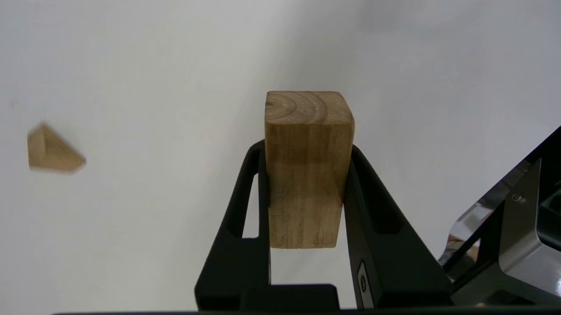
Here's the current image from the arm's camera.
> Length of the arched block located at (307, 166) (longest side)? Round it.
7cm.
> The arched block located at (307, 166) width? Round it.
3cm.
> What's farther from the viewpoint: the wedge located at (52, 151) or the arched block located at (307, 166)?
The wedge.
